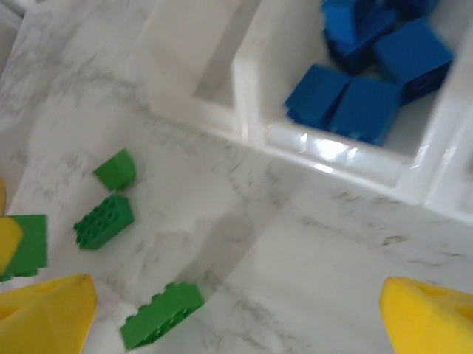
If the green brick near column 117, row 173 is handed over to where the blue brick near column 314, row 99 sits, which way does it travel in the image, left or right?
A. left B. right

B

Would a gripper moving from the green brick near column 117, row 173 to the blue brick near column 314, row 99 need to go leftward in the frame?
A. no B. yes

A

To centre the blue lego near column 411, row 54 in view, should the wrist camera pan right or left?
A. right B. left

A

